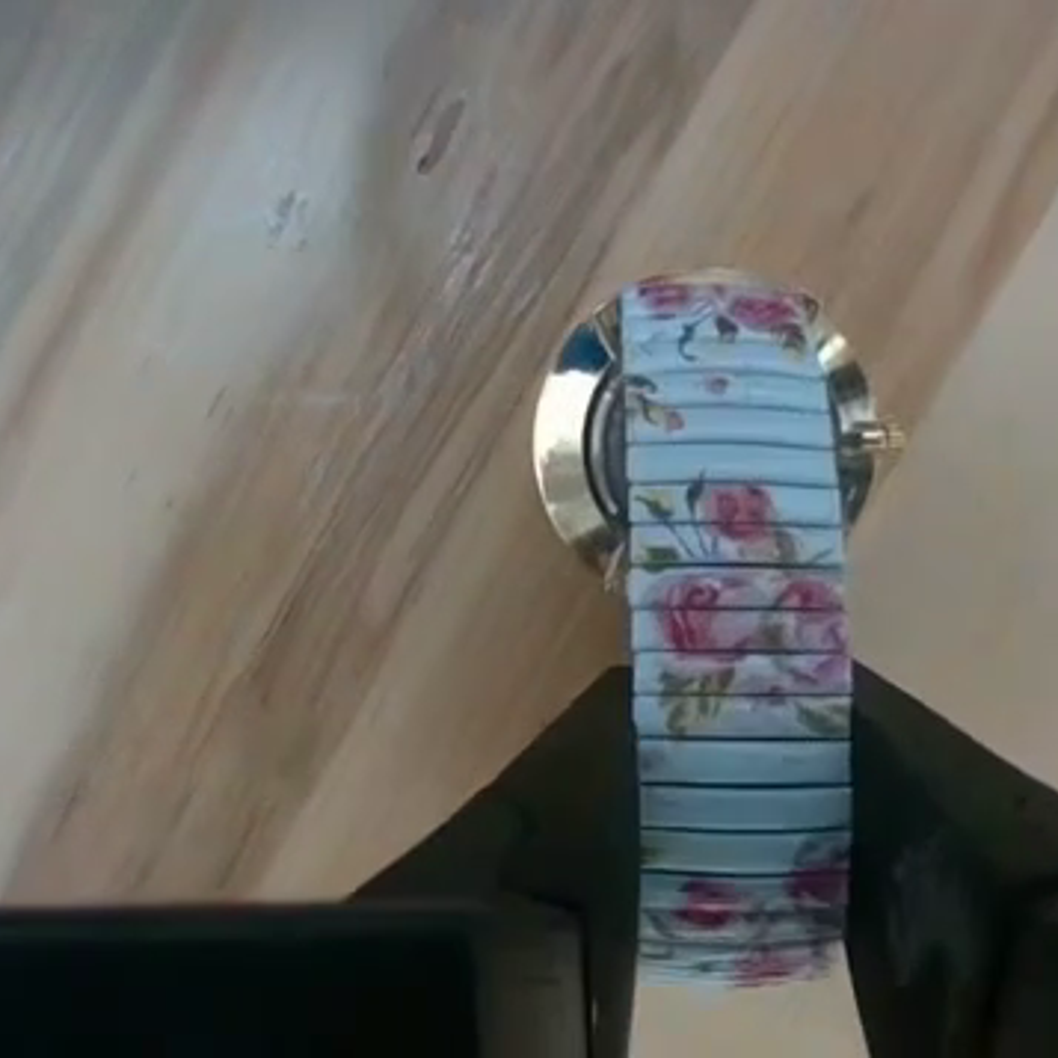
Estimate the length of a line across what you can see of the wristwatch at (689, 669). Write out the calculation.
Actual span ≈ 6.9 cm
Edge pixels: (653, 979), (736, 273)
Span in pixels = √((736 − 653)² + (979 − 273)²) = 711 px
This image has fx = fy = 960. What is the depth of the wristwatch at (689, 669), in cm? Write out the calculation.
Distance = focal length × actual span / span in pixels = 960 × 6.9 / 711 = 9.3 cm
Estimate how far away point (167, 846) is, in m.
0.122
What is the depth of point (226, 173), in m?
0.110
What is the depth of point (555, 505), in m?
0.106
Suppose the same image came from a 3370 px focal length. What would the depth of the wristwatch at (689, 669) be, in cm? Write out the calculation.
Distance = focal length × actual span / span in pixels = 3370 × 6.9 / 711 = 32.7 cm
